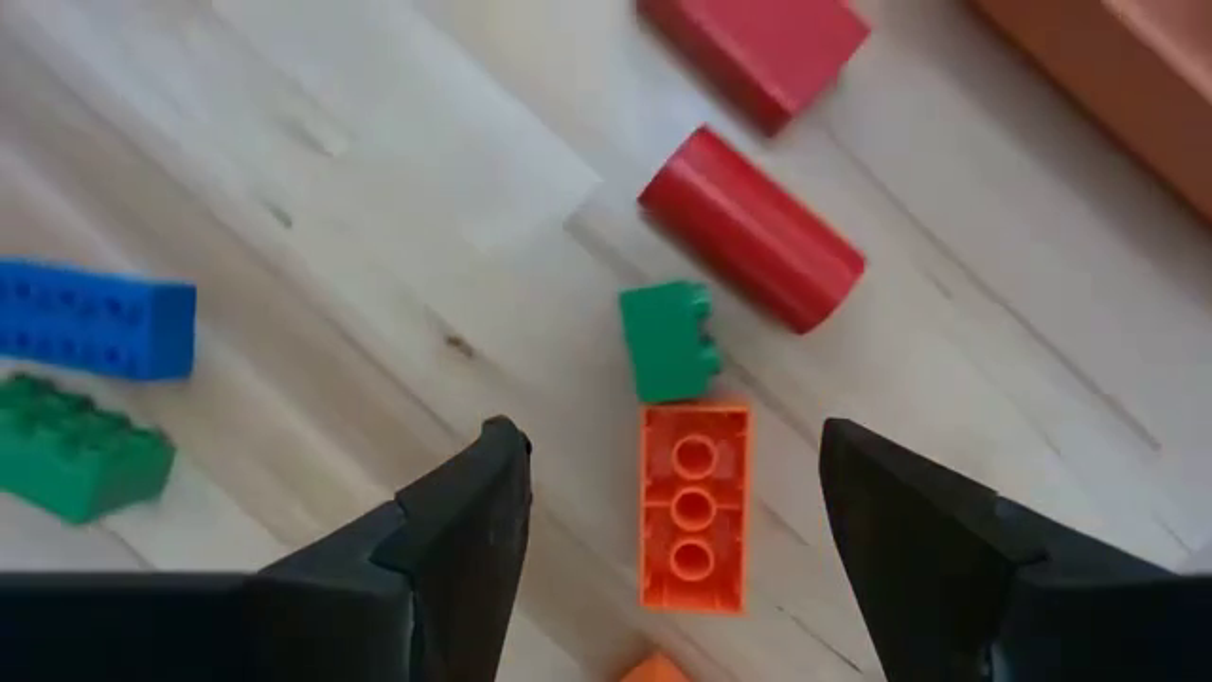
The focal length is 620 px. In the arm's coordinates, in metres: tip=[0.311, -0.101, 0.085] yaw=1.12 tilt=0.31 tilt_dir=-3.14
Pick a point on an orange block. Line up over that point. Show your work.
Orange block: pixel (695, 432)
Going straight down, the gripper lands at: (684, 398)
Offset right in the picture: about 0.003 m
Offset up in the picture: about -0.011 m
Picture right, in the arm's axes = (cos(yaw), sin(yaw)) = (cos(1.12), sin(1.12)) = (0.436, 0.900)
Picture up, in the arm's axes = (-sin(yaw), cos(yaw)) = (-0.900, 0.436)
Move = offset right * picture right + offset up * picture up = 0.003 * (0.436, 0.900) + (-0.011) * (-0.900, 0.436) = (0.011, -0.002) m
New position = tip + move = (0.311, -0.101) + (0.011, -0.002) = (0.322, -0.103) m
Length of the move = sqrt(0.011^2 + (-0.002)^2) = 0.011 m
Lined up already (within 0.02 m)? 0.011 < 0.02, so yes
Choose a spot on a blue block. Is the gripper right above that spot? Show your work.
Blue block: pixel (95, 323)
Going straight down, the gripper lands at: (684, 398)
Offset right in the picture: about -0.190 m
Offset up in the picture: about 0.019 m
Picture right, in the arm's axes = (cos(yaw), sin(yaw)) = (cos(1.12), sin(1.12)) = (0.436, 0.900)
Picture up, in the arm's axes = (-sin(yaw), cos(yaw)) = (-0.900, 0.436)
Move = offset right * picture right + offset up * picture up = -0.190 * (0.436, 0.900) + 0.019 * (-0.900, 0.436) = (-0.100, -0.163) m
New position = tip + move = (0.311, -0.101) + (-0.100, -0.163) = (0.211, -0.264) m
Length of the move = sqrt((-0.100)^2 + (-0.163)^2) = 0.191 m
Lined up (within 0.02 m)? 0.191 >= 0.02, so no
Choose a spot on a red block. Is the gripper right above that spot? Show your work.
Red block: pixel (716, 205)
Going straight down, the gripper lands at: (684, 398)
Offset right in the picture: about 0.008 m
Offset up in the picture: about 0.053 m
Picture right, in the arm's axes = (cos(yaw), sin(yaw)) = (cos(1.12), sin(1.12)) = (0.436, 0.900)
Picture up, in the arm's axes = (-sin(yaw), cos(yaw)) = (-0.900, 0.436)
Move = offset right * picture right + offset up * picture up = 0.008 * (0.436, 0.900) + 0.053 * (-0.900, 0.436) = (-0.044, 0.030) m
New position = tip + move = (0.311, -0.101) + (-0.044, 0.030) = (0.267, -0.071) m
Length of the move = sqrt((-0.044)^2 + 0.030^2) = 0.053 m
Lined up (within 0.02 m)? 0.053 >= 0.02, so no
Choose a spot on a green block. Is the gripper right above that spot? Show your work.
Green block: pixel (667, 309)
Going straight down, the gripper lands at: (684, 398)
Offset right in the picture: about -0.005 m
Offset up in the picture: about 0.024 m
Picture right, in the arm's axes = (cos(yaw), sin(yaw)) = (cos(1.12), sin(1.12)) = (0.436, 0.900)
Picture up, in the arm's axes = (-sin(yaw), cos(yaw)) = (-0.900, 0.436)
Move = offset right * picture right + offset up * picture up = -0.005 * (0.436, 0.900) + 0.024 * (-0.900, 0.436) = (-0.024, 0.006) m
New position = tip + move = (0.311, -0.101) + (-0.024, 0.006) = (0.287, -0.095) m
Length of the move = sqrt((-0.024)^2 + 0.006^2) = 0.025 m
Lined up (within 0.02 m)? 0.025 >= 0.02, so no
